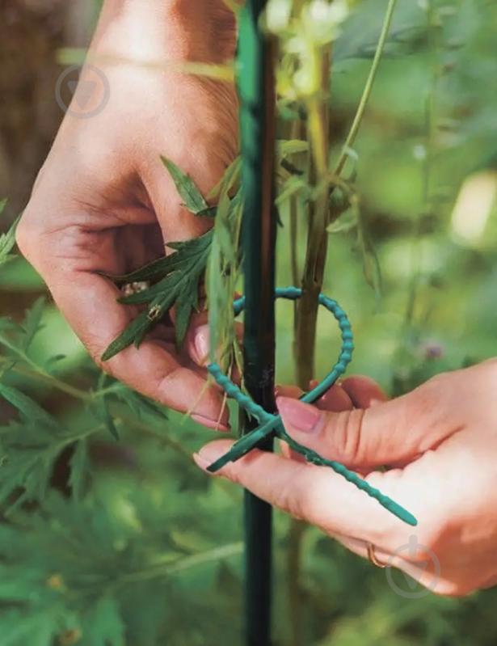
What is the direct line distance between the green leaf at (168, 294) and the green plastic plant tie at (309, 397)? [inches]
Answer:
2.9
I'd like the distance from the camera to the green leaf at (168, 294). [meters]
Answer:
0.500
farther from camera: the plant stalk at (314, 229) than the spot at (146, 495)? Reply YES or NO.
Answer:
NO.
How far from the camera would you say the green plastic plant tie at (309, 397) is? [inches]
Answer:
21.1
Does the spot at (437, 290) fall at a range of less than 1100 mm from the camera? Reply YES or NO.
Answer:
YES.
